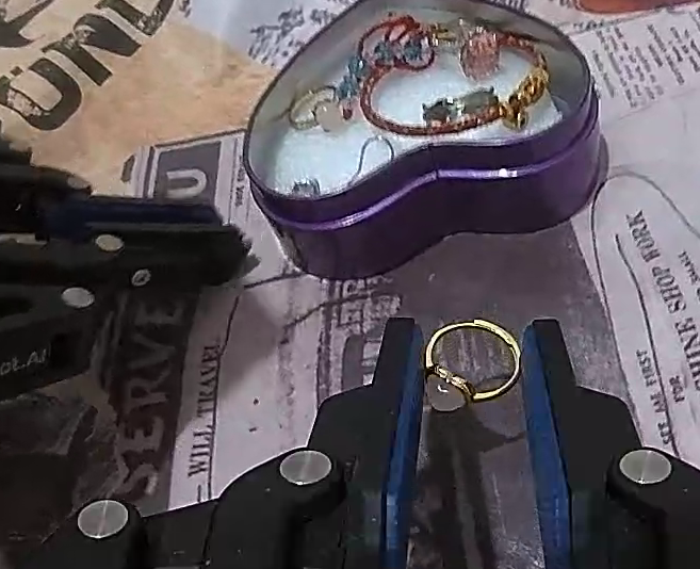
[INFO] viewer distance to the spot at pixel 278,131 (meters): 0.190
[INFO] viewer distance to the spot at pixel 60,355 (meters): 0.128
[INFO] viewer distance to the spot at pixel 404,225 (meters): 0.176
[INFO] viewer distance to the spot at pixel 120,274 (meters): 0.159
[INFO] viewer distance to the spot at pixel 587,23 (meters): 0.218
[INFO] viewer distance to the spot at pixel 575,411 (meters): 0.091
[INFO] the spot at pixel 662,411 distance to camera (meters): 0.135
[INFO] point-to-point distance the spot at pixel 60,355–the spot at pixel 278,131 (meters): 0.095
